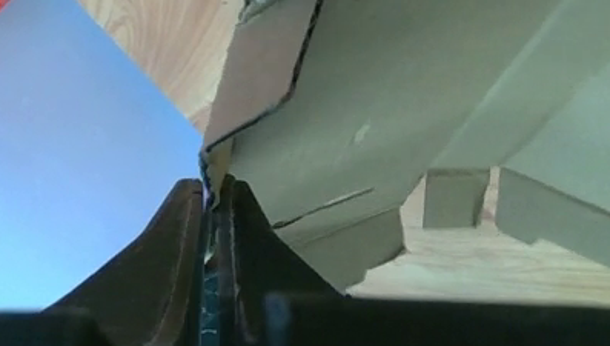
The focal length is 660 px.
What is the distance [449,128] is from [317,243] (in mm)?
60

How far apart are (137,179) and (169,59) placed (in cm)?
18.7

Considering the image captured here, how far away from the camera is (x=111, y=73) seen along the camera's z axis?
0.698 metres

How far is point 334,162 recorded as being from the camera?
0.630 feet

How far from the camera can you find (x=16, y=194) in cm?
65.7

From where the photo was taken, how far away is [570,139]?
8.83 inches

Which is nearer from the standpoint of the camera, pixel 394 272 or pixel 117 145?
pixel 394 272

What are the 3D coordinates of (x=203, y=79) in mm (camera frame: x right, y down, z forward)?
(-85, -78, 538)

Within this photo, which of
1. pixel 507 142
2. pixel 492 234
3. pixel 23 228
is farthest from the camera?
pixel 23 228

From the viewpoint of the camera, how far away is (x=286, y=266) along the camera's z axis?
0.310 feet

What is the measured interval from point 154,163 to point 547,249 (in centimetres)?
45.8

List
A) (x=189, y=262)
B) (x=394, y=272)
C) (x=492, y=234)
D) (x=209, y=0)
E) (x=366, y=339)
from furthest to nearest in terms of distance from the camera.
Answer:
1. (x=394, y=272)
2. (x=209, y=0)
3. (x=492, y=234)
4. (x=189, y=262)
5. (x=366, y=339)

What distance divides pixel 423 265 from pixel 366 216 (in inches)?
10.20

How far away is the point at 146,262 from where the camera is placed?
0.308 feet

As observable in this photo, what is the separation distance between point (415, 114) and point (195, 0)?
27.7 centimetres

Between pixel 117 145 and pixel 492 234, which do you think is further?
pixel 117 145

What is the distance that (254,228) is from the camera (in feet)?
0.367

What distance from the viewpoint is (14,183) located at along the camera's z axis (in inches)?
25.86

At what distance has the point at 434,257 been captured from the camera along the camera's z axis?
466 millimetres

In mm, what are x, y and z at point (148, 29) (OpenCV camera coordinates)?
(-134, -122, 543)

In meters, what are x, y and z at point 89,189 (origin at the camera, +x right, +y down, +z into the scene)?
(-0.229, 0.018, 0.682)

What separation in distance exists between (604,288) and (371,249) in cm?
15.1

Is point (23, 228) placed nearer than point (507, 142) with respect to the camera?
No
